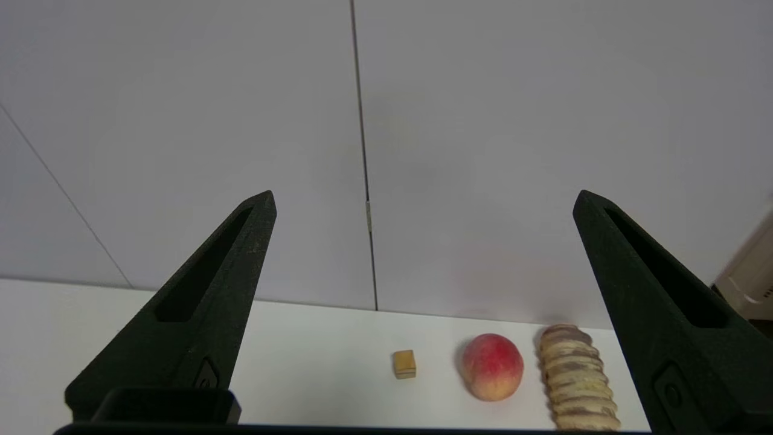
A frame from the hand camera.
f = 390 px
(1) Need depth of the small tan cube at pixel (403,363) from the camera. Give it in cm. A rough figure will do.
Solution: ~50 cm
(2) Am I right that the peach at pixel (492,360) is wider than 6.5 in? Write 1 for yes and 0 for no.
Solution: 0
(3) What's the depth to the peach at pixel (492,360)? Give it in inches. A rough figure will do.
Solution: ~18 in
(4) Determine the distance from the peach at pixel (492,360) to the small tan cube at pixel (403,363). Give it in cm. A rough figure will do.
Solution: ~11 cm
